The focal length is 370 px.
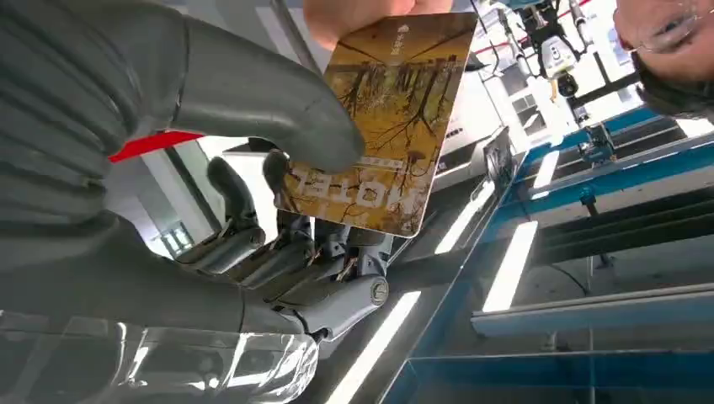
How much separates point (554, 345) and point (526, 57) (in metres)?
2.986

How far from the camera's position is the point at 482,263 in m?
3.309

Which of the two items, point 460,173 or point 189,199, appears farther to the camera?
point 460,173

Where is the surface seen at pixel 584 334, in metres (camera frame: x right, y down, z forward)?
(1.342, 0.768, 2.136)

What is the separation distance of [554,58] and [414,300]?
8.557 feet

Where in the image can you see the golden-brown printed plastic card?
(382, 118)

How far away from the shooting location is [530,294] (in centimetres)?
292.0

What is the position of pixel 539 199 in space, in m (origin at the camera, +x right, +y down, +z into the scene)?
(1.913, -0.061, 3.826)

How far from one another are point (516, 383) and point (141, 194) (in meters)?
3.585

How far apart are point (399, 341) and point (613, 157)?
2649 millimetres

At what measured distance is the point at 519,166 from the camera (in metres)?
5.011

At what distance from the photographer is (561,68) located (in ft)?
11.214

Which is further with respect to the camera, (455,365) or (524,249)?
(524,249)

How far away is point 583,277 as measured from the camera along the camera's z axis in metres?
2.845

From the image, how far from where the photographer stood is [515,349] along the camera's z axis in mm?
2305

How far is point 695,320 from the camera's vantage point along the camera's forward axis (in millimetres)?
1809

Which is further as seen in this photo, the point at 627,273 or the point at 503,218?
the point at 503,218

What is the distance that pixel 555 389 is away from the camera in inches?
77.08
